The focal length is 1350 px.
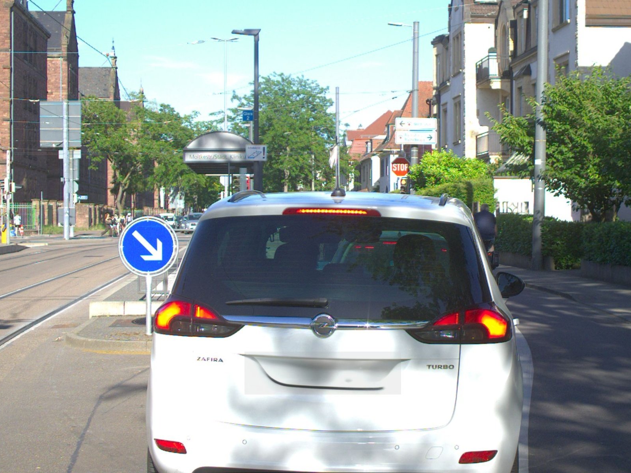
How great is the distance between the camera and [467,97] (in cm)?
6994

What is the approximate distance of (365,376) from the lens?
236 inches

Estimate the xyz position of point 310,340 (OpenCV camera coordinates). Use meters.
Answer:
(-0.02, 0.46, 5.95)

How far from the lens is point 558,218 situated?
37235 millimetres

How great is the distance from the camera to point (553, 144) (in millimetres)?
34503

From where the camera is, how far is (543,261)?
36.4 metres

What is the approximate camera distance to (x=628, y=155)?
29.8 metres

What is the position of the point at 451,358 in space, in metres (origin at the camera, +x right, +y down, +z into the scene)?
(0.60, 0.53, 5.92)

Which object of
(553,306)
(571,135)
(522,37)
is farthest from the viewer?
(522,37)

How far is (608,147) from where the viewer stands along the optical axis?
30.8 m

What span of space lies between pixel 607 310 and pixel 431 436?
54.6 feet

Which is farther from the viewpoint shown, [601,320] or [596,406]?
[601,320]

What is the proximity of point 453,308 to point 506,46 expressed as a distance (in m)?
62.2

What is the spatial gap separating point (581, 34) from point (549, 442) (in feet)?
142

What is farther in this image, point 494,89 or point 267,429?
point 494,89

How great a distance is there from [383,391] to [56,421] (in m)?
4.59

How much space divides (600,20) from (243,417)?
4558cm

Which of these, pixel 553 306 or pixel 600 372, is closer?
pixel 600 372

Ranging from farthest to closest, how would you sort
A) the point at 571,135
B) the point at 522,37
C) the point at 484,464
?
the point at 522,37 → the point at 571,135 → the point at 484,464

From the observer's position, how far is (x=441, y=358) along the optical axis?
19.4ft

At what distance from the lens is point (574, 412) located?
36.0 ft

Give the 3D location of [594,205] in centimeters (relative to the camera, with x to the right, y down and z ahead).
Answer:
(772, -86, 3732)

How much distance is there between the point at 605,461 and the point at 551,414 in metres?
2.01
